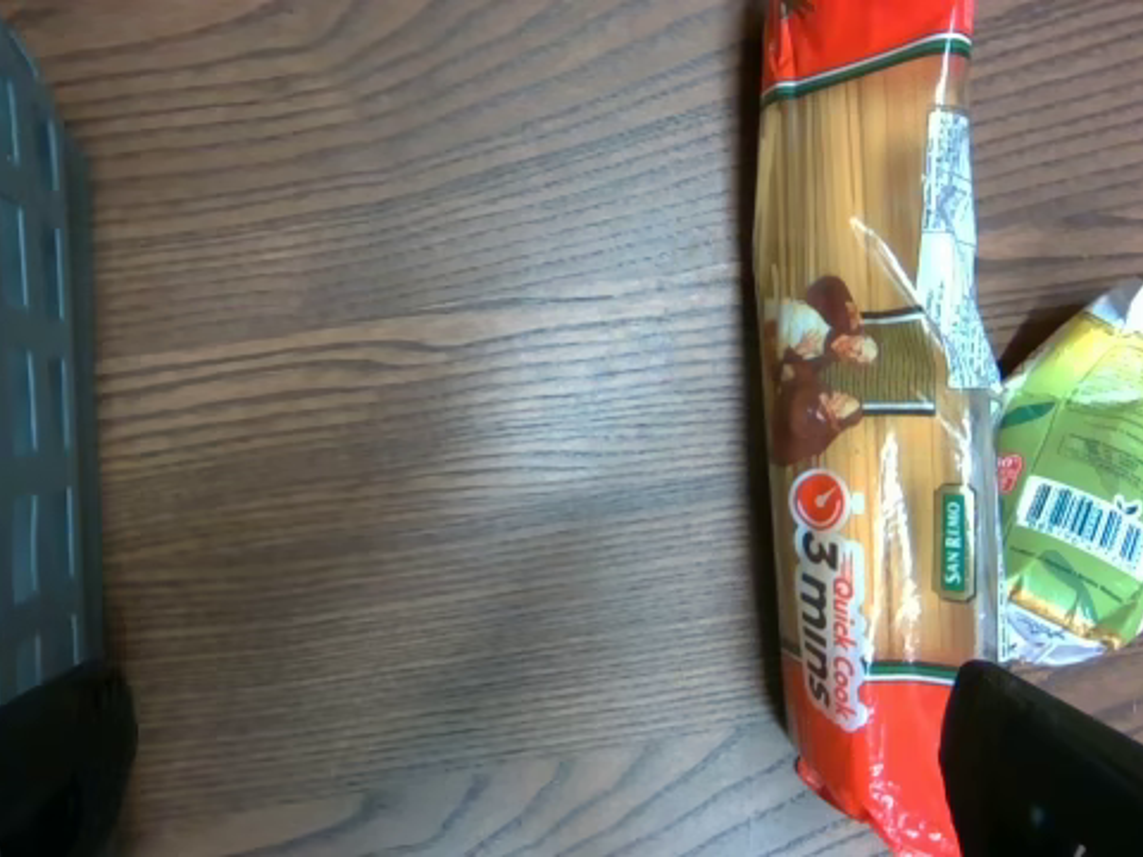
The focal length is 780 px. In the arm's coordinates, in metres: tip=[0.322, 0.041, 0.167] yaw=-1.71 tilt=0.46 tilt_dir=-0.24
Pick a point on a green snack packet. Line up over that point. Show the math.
Green snack packet: at (1137, 427)
Spot straight below the gripper: (495, 530)
Error right in the image ≈ 0.195 m
Error up in the image ≈ 0.038 m
Image right, in the arm's axes = (cos(yaw), sin(yaw)) = (cos(-1.71), sin(-1.71)) = (-0.139, -0.990)
Image up, in the arm's axes = (-sin(yaw), cos(yaw)) = (0.990, -0.139)
Move = error right × image right + error up × image up = 0.195 × (-0.139, -0.990) + 0.038 × (0.990, -0.139) = (0.011, -0.198) m
New position = tip + move = (0.322, 0.041) + (0.011, -0.198) = (0.333, -0.157) m
Length of the move = √(0.011² + (-0.198)²) = 0.198 m
Lined up to begin with (within 0.02 m)? 0.198 ≥ 0.02, so no
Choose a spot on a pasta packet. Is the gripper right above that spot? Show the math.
Pasta packet: at (872, 336)
Spot straight below the gripper: (495, 530)
Error right in the image ≈ 0.107 m
Error up in the image ≈ 0.063 m
Image right, in the arm's axes = (cos(yaw), sin(yaw)) = (cos(-1.71), sin(-1.71)) = (-0.139, -0.990)
Image up, in the arm's axes = (-sin(yaw), cos(yaw)) = (0.990, -0.139)
Move = error right × image right + error up × image up = 0.107 × (-0.139, -0.990) + 0.063 × (0.990, -0.139) = (0.047, -0.115) m
New position = tip + move = (0.322, 0.041) + (0.047, -0.115) = (0.369, -0.074) m
Length of the move = √(0.047² + (-0.115)²) = 0.124 m
Lined up (within 0.02 m)? 0.124 ≥ 0.02, so no
